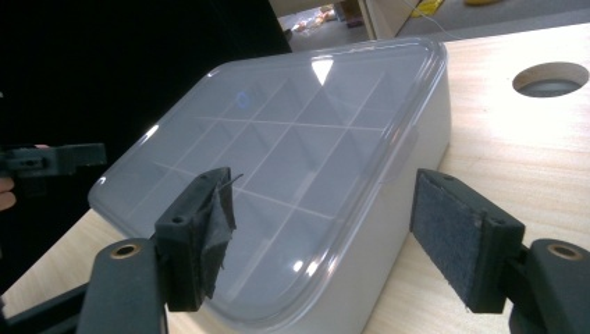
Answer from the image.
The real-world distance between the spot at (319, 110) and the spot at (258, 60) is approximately 166 mm.
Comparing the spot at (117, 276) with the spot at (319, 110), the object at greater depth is the spot at (319, 110).
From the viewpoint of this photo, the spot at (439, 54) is 223 mm away.
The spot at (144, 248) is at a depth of 66 mm.
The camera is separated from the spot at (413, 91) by 204 mm.
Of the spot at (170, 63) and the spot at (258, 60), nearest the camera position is the spot at (258, 60).
